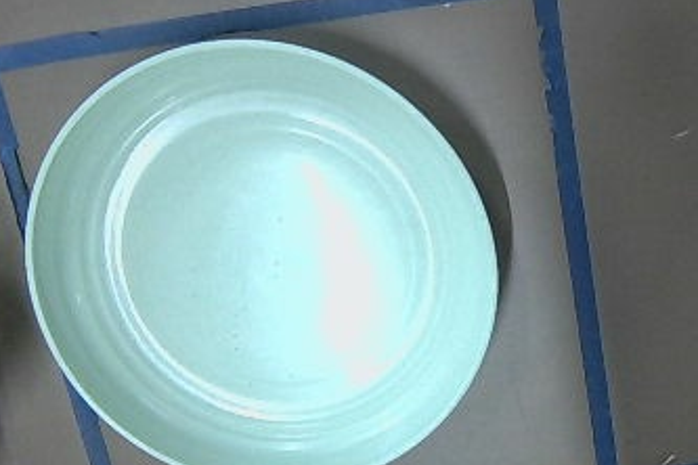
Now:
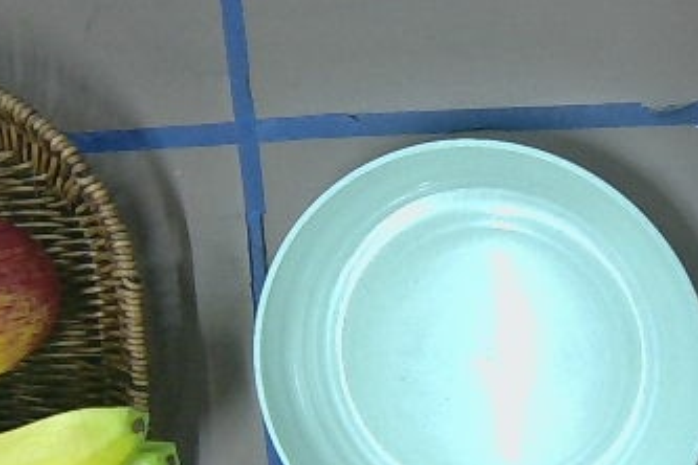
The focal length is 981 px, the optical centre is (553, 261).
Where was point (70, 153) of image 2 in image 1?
out of view
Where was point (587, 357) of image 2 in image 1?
[374, 246]
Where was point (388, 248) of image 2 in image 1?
[154, 165]
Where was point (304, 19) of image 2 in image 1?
out of view
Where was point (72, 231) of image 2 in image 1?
out of view
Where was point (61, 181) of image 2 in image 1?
out of view
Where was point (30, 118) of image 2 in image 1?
out of view
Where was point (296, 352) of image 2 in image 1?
[77, 285]
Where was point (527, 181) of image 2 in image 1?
[283, 79]
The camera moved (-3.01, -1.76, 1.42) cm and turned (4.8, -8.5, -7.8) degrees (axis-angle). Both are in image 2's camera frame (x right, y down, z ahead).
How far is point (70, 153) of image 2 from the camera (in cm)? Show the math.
In image 1: out of view, so can't triangulate
Estimated depth: about 40.8 cm
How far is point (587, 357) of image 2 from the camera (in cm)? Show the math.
In image 1: (374, 246)
Lens distortion: small
With the camera's turn undone = (374, 246) rotated by (-4.8, 8.5, 7.8) degrees = (519, 314)
Shift in x = 519 - 587 = -68 px
Pixels from centre = 519 - 553 = -34 px
Depth = (focal length * move right - pixels from centre * move ahead) / shift = (981 * (-3.01) - (-34) * 1.42) / (-68) = (-2952.81 - (-48.28)) / (-68) = -2904.53 / (-68) = 42.7 cm
